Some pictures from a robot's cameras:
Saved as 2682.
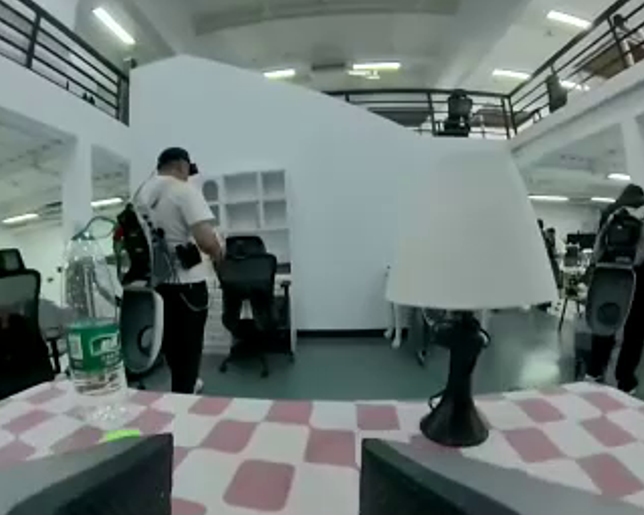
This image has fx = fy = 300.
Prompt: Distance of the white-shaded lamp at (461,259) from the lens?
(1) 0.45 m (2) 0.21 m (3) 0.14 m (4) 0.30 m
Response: 4

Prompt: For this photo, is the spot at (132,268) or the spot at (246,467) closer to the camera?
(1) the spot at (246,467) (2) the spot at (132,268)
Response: 1

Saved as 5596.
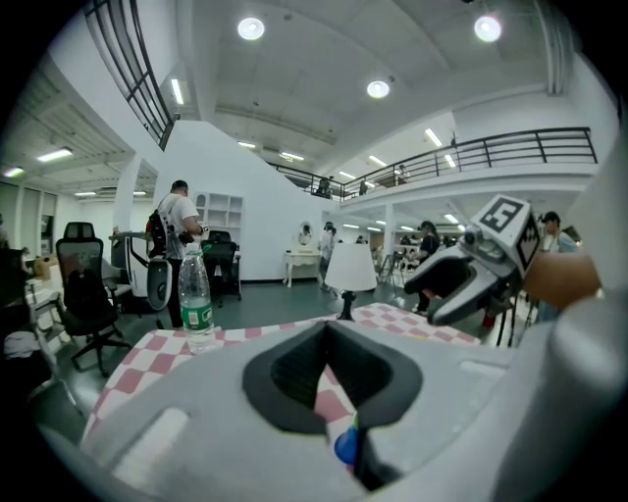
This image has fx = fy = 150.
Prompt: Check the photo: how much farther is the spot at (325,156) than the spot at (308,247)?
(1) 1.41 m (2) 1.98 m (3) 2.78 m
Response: 3

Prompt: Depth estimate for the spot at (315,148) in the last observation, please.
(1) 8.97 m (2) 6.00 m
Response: 2

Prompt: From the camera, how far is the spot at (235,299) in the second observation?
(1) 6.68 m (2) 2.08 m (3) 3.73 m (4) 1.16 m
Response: 2

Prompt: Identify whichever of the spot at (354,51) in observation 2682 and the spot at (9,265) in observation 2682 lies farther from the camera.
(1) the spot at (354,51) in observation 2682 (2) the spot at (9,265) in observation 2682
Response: 1

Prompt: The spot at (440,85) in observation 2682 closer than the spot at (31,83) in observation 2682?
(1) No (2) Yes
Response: 1

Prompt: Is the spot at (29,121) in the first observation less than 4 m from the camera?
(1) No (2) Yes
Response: 2

